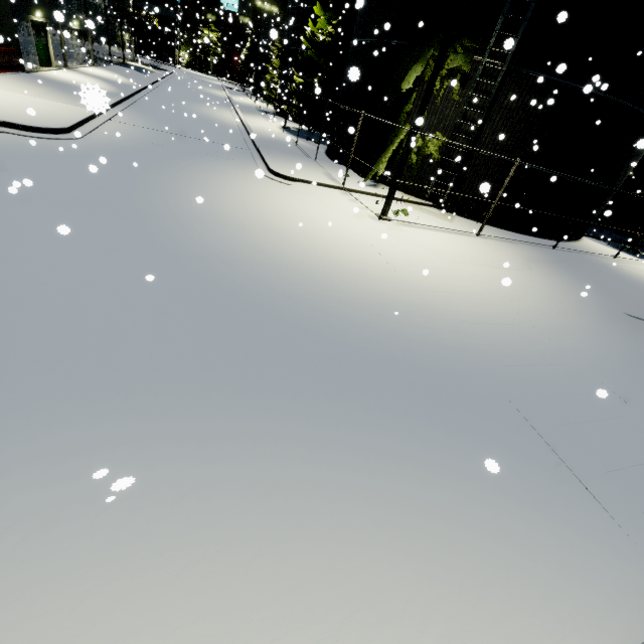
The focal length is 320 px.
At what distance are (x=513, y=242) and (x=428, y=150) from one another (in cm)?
601

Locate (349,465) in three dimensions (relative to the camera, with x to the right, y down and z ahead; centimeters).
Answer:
(33, 173, 389)

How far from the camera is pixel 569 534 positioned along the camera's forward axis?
3.87 meters

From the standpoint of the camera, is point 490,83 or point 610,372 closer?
point 610,372

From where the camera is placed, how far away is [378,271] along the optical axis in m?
8.77

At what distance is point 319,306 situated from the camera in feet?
21.7

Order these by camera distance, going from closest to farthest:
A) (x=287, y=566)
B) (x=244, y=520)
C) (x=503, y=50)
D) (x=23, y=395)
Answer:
(x=287, y=566) < (x=244, y=520) < (x=23, y=395) < (x=503, y=50)

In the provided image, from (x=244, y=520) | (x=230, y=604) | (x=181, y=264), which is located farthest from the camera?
(x=181, y=264)

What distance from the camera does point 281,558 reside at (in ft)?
9.73

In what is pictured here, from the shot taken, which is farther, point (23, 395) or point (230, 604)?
point (23, 395)

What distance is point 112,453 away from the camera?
11.0 ft

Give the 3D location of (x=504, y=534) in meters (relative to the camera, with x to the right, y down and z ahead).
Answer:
(2.08, 2.42, 3.67)

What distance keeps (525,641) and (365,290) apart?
606cm

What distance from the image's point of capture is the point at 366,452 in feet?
13.4

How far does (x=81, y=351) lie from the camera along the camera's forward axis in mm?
4266

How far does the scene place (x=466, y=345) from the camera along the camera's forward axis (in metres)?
6.77

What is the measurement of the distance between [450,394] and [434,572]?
8.97 feet

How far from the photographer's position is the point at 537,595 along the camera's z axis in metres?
3.25

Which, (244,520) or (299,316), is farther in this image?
(299,316)

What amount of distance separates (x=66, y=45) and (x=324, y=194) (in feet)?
90.4

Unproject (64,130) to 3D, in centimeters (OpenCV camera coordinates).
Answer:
(-918, -685, 1150)

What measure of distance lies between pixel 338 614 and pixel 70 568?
2.22 metres

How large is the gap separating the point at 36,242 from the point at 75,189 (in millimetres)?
3082
